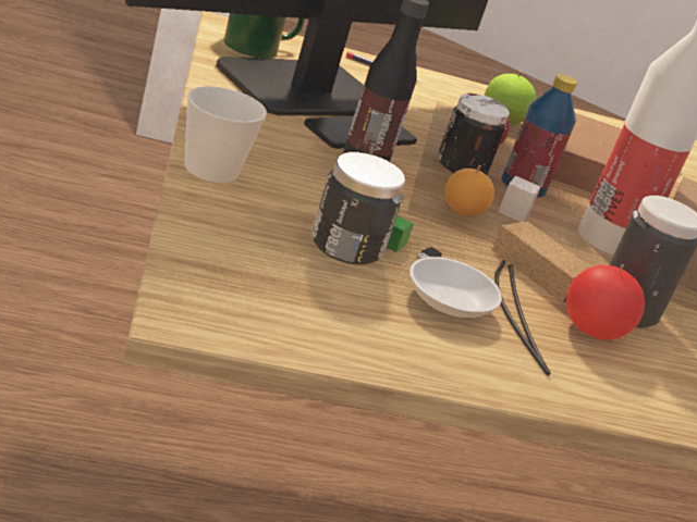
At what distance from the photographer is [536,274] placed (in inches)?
48.05

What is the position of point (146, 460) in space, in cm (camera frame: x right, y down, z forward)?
(-35.1, 34.8, 186.3)

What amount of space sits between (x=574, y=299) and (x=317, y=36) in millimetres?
558

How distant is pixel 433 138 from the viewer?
4.981 feet

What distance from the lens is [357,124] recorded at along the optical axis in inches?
51.21

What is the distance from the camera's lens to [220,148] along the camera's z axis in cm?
118.5

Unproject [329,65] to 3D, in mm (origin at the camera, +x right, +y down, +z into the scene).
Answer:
(-27, -275, 1500)

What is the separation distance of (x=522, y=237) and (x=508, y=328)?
0.158 metres

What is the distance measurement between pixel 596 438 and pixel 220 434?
1.087 meters

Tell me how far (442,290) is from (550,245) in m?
0.175

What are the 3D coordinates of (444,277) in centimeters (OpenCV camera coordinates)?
(10.5, 1.8, 115.7)

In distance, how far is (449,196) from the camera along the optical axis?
51.42 inches

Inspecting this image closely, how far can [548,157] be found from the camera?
4.621 ft

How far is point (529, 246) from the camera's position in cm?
122.2

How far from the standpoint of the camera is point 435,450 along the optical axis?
2.109 meters

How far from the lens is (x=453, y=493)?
201.4 centimetres
